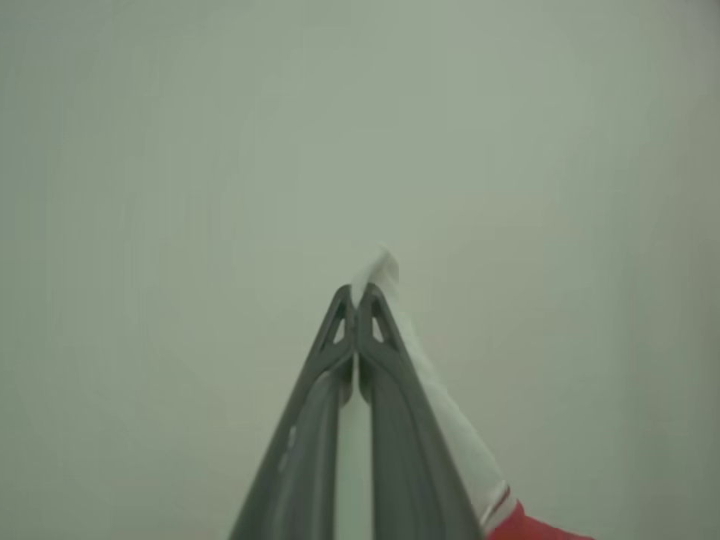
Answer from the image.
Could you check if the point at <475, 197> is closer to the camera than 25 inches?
Yes

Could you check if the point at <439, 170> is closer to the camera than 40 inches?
Yes

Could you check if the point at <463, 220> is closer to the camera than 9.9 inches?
No

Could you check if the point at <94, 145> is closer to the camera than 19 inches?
Yes

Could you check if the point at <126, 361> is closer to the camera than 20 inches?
Yes

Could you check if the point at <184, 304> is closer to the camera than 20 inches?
Yes

